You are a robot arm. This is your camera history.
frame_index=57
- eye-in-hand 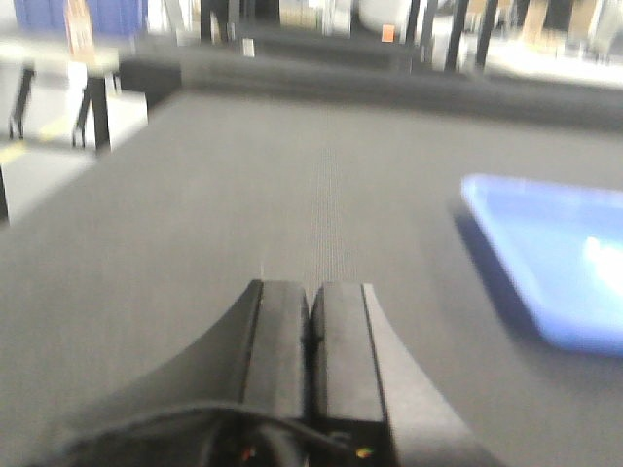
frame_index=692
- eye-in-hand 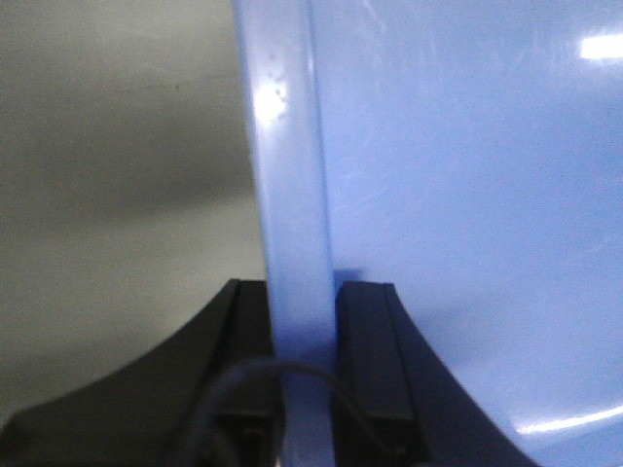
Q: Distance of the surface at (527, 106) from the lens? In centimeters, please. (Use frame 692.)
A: 13.4 cm.
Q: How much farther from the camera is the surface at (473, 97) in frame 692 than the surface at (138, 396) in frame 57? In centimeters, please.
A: 6.2 cm.
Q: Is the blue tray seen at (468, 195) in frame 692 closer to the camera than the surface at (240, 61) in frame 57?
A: Yes.
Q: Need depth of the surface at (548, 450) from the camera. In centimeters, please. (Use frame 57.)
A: 26.7 cm.
